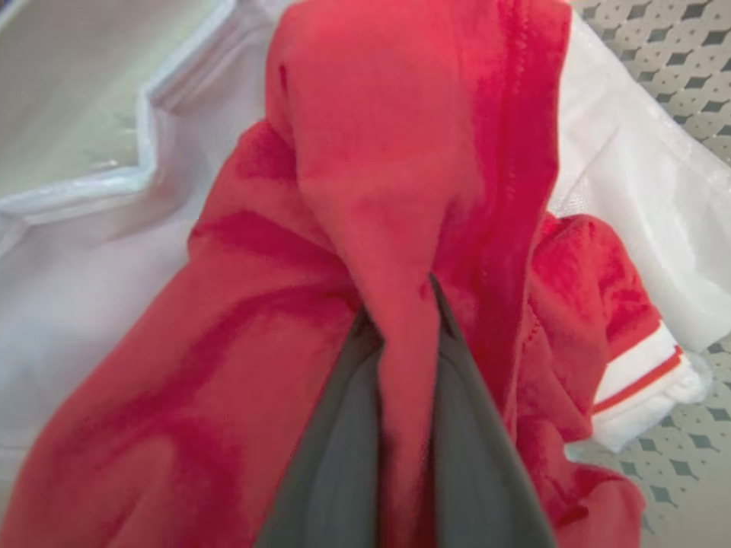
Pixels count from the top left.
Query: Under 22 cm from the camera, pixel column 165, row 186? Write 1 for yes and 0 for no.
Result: 1
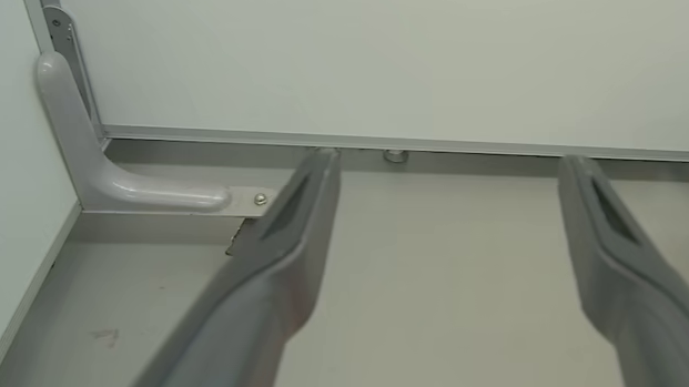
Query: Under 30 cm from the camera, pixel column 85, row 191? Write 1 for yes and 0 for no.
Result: 0
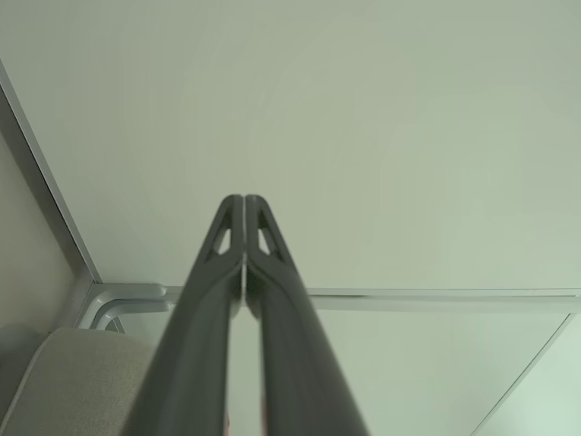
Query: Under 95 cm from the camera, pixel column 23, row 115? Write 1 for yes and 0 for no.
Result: 1
